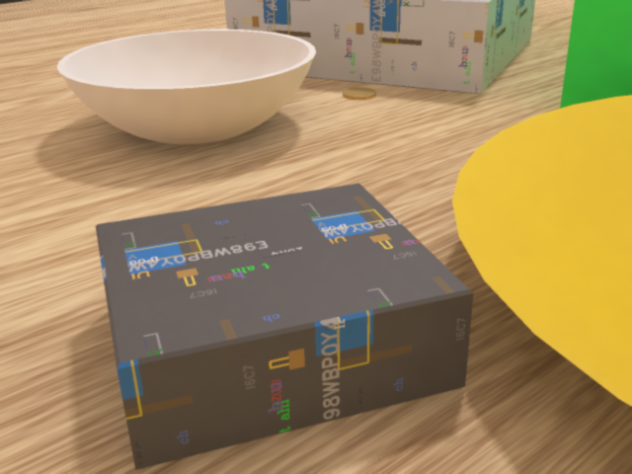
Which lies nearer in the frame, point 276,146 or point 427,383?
point 427,383

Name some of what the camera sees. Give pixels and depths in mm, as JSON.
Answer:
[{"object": "bowl", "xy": [189, 67], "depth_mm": 397}]

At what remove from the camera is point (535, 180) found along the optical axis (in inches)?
9.76

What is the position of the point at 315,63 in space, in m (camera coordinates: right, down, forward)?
(0.000, -0.105, 0.435)

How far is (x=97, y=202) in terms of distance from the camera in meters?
0.28

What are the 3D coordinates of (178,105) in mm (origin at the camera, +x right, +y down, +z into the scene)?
(-57, -55, 300)

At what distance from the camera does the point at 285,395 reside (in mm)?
158

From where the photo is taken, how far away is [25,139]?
0.35 meters

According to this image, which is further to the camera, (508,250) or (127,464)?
(508,250)

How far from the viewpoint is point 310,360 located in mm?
156

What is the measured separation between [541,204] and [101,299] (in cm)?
14.3

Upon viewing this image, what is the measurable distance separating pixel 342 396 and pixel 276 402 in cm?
1.6

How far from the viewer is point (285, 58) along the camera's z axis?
377 millimetres

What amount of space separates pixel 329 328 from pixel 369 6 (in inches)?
11.58

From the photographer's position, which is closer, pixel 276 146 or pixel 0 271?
pixel 0 271

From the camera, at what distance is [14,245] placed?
25.0 centimetres

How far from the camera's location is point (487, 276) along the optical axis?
0.17 meters

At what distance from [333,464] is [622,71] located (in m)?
0.27
